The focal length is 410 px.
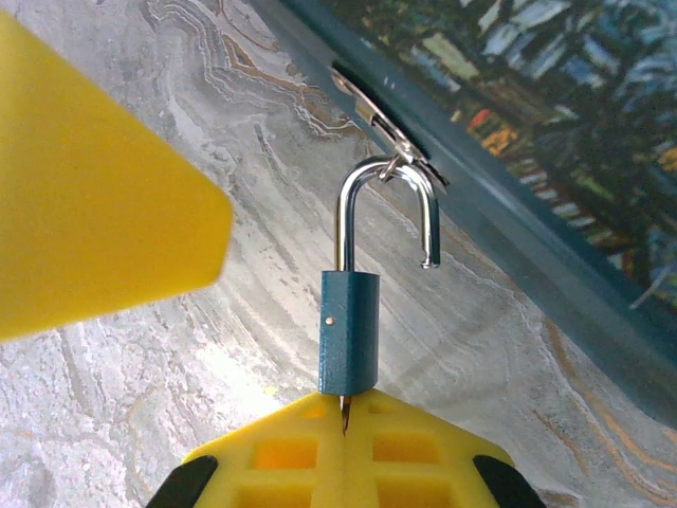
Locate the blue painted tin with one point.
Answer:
(550, 138)

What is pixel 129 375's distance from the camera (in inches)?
5.94

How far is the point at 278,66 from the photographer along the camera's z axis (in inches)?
5.88

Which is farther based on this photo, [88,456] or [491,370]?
[88,456]

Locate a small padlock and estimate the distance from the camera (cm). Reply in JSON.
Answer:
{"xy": [348, 330], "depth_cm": 8.1}

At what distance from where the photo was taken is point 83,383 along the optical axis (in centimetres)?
15.7

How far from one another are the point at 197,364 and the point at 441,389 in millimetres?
82

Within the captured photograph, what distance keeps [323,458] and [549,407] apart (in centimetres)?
7.2

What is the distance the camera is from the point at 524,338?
111 mm

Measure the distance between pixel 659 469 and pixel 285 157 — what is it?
13.5cm

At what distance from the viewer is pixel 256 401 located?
0.13 meters

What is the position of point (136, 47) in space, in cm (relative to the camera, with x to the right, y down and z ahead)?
(-8.7, -8.8, 17.4)

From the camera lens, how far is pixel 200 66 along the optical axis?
161 millimetres

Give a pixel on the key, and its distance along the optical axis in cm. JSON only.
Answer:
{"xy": [343, 411], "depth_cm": 7.9}

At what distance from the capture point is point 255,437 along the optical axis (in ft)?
0.23

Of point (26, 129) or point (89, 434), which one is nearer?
point (26, 129)

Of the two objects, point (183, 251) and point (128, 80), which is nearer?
point (183, 251)

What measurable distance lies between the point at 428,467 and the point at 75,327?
0.512ft

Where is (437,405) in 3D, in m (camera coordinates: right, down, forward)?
(0.027, 0.042, 0.115)

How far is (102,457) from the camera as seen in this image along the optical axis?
15.0cm
